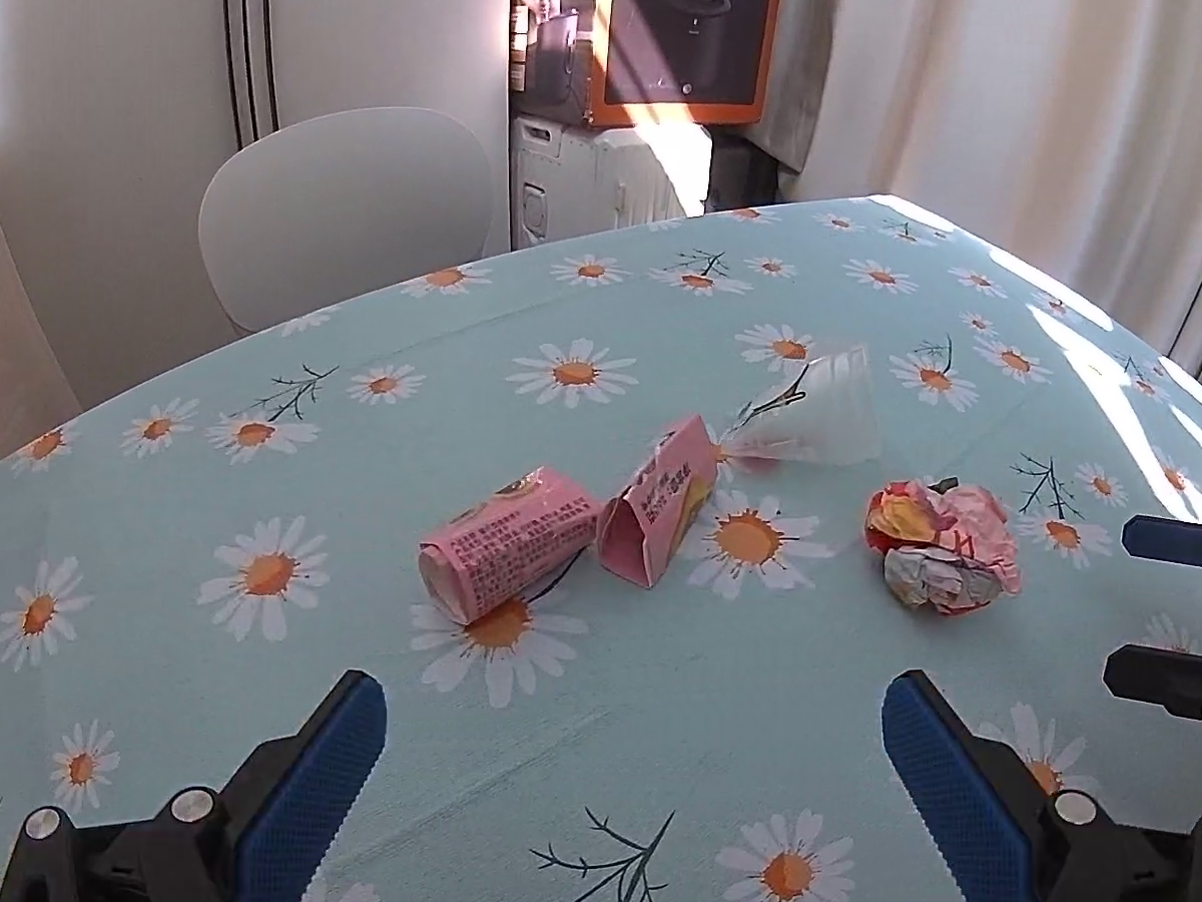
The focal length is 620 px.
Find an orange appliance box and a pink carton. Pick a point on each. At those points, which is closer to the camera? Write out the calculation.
Orange appliance box: pixel (694, 3), depth: about 81.1 cm
Pink carton: pixel (659, 514), depth: about 22.0 cm
Comparison: 22.0 < 81.1
Answer: pink carton
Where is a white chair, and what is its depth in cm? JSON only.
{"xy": [349, 203], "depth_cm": 64.0}
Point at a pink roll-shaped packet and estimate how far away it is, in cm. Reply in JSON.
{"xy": [509, 544], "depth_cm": 20.0}
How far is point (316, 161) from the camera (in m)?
0.594
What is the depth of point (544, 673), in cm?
20.0
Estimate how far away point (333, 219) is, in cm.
63.4
